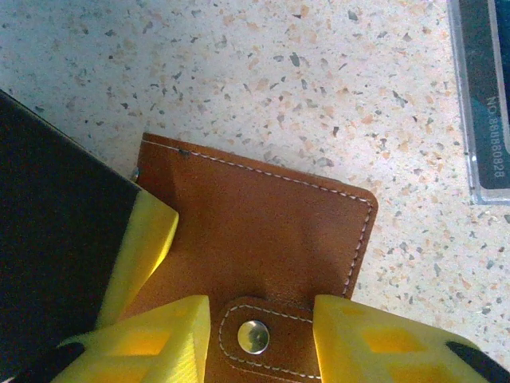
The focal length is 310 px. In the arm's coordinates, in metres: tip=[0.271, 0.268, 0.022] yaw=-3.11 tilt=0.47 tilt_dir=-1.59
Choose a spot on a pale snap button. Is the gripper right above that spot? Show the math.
Pale snap button: pixel (253, 336)
Spot straight below the gripper: (260, 304)
Error right in the picture ≈ -0.001 m
Error up in the picture ≈ -0.010 m
Picture right, in the arm's axes = (cos(yaw), sin(yaw)) = (cos(-3.11), sin(-3.11)) = (-1.000, -0.032)
Picture up, in the arm's axes = (-sin(yaw), cos(yaw)) = (0.032, -1.000)
Move = error right · picture right + error up · picture up = -0.001 · (-1.000, -0.032) + (-0.010) · (0.032, -1.000) = (0.001, 0.010) m
Target = tip + move = (0.271, 0.268) + (0.001, 0.010) = (0.272, 0.278) m
Length of the move = √(0.001² + 0.010²) = 0.010 m
Lined up (within 0.02 m)? 0.010 < 0.02, so yes
